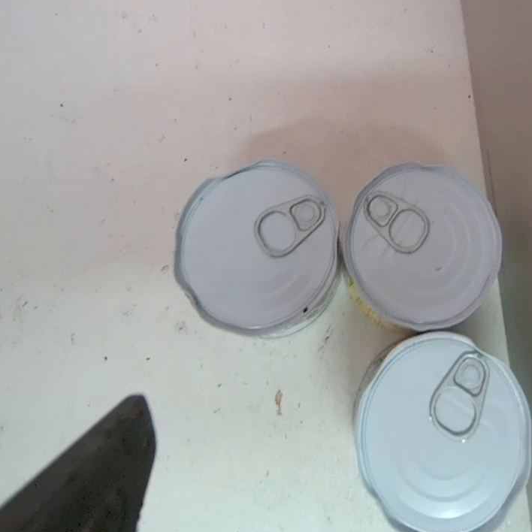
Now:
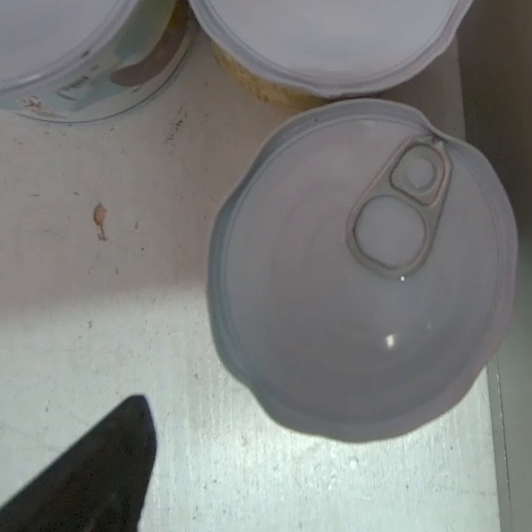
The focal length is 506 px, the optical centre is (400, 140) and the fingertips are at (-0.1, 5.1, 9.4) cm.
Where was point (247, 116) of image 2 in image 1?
[366, 333]
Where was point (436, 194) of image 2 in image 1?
[480, 388]
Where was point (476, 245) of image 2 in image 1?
[506, 420]
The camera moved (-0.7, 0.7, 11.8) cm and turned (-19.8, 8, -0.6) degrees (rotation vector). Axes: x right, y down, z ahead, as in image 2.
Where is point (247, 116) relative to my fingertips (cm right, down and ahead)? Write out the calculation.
In image 1: (366, 333)
Lens distortion: small
With the camera's turn undone = (366, 333) rotated by (19.8, -8, 0.6) degrees = (297, 150)
Disparity in x = 297 − 247 = 50 px
Pixels from centre = 297 − 400 = -103 px
Depth = (focal length × move right − pixels from centre × move ahead) ÷ disparity = (506 × (-0.7) − (-103) × 11.8) ÷ 50 = (-354.2 − (-1215.4)) ÷ 50 = 861.2 ÷ 50 = 17.2 cm
Right of the camera = (x − centre x) × depth ÷ focal length = (247 − 400) × 17.2 ÷ 506 = -5.2 cm
Down from the camera = (y − centre y) × depth ÷ focal length = (116 − 140) × 17.2 ÷ 506 = -0.8 cm
Offset = (right, down, depth) − fingertips = (-5.2, -0.8, 17.2) − (-0.1, 5.1, 9.4) = (-5.1, -5.9, 7.8) cm
Between the fingers? no
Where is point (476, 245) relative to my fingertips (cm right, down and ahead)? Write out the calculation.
In image 1: (506, 420)
Lens distortion: small
With the camera's turn undone = (506, 420) rotated by (19.8, -8, 0.6) degrees = (424, 219)
Disparity in x = 424 − 476 = -52 px
Pixels from centre = 424 − 400 = 24 px
Depth = (focal length × move right − pixels from centre × move ahead) ÷ disparity = (506 × (-0.7) − 24 × 11.8) ÷ (-52) = (-354.2 − 283.2) ÷ (-52) = -637.4 ÷ (-52) = 12.3 cm
Right of the camera = (x − centre x) × depth ÷ focal length = (476 − 400) × 12.3 ÷ 506 = 1.8 cm
Down from the camera = (y − centre y) × depth ÷ focal length = (245 − 140) × 12.3 ÷ 506 = 2.6 cm
Offset = (right, down, depth) − fingertips = (1.8, 2.6, 12.3) − (-0.1, 5.1, 9.4) = (1.9, -2.5, 2.9) cm
Between the fingers? no
